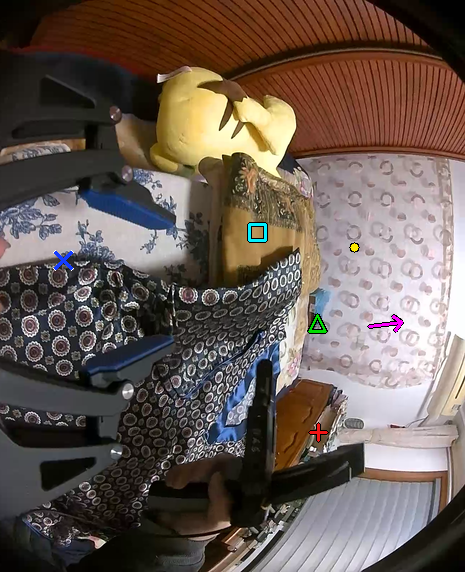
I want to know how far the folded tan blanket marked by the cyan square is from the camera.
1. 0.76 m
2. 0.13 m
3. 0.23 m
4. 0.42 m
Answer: 3
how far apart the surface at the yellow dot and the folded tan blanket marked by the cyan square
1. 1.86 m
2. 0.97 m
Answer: 1
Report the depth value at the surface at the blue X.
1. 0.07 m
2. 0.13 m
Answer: 2
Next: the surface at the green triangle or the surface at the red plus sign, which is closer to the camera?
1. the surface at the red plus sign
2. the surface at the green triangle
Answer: 1
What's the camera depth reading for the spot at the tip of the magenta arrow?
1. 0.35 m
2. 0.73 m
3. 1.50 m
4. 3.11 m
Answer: 3
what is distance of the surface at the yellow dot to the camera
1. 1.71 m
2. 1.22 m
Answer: 1
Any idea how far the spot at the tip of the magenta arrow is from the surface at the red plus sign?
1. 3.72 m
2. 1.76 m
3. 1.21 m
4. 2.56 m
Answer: 3
